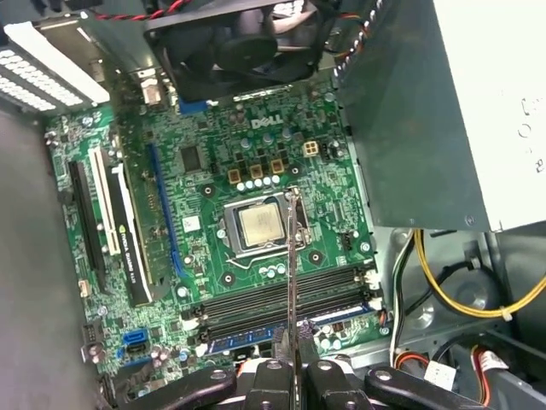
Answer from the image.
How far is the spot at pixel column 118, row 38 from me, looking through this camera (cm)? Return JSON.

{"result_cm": 19.6}

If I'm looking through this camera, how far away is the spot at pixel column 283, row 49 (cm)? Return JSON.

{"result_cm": 20.7}

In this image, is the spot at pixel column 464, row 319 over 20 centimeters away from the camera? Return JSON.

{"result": true}

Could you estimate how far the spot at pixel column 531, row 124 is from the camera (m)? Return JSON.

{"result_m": 0.151}

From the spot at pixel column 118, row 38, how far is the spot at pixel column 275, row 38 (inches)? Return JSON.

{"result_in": 3.7}

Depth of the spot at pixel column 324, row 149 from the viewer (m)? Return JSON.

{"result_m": 0.284}

